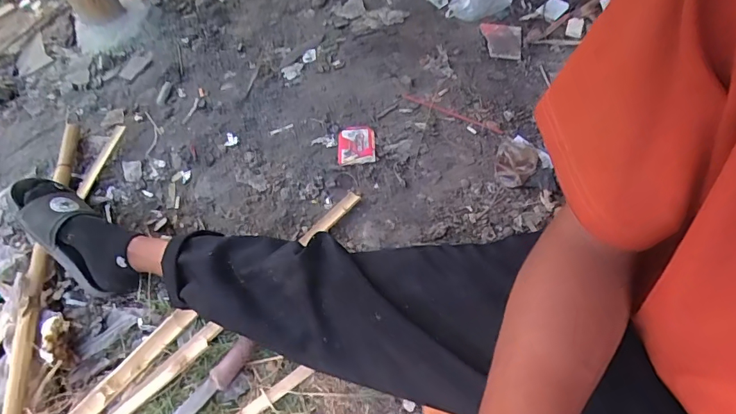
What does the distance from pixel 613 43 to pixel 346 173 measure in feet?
2.268

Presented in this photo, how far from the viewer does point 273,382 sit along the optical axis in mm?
691

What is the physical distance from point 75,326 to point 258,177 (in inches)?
16.06

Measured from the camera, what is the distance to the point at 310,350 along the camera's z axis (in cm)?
57.0

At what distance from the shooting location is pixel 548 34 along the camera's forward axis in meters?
1.158

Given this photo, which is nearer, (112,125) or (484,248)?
(484,248)

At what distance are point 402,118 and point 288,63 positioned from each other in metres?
0.383

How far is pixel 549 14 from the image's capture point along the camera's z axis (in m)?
1.202

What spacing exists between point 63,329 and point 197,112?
1.856 ft

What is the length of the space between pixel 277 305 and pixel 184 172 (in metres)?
0.504

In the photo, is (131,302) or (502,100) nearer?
(131,302)

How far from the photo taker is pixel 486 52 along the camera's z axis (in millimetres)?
1113

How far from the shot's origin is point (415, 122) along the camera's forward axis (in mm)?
999

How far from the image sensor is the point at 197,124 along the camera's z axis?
106.5 centimetres

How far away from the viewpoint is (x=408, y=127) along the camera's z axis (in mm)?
992

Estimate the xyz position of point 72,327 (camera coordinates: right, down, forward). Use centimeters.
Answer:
(-49.5, 20.2, 76.3)

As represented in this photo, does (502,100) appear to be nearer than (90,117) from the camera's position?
Yes

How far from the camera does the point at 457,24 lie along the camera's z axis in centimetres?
120.7

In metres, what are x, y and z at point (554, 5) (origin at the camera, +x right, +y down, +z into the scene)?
(0.498, -0.537, 1.214)

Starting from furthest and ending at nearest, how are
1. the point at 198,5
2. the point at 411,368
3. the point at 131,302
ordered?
the point at 198,5 > the point at 131,302 > the point at 411,368

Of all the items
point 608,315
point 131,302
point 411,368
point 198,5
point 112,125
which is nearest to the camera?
point 608,315

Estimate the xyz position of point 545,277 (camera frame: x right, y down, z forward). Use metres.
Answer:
(0.116, 0.046, 0.296)

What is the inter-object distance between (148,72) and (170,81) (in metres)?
0.094
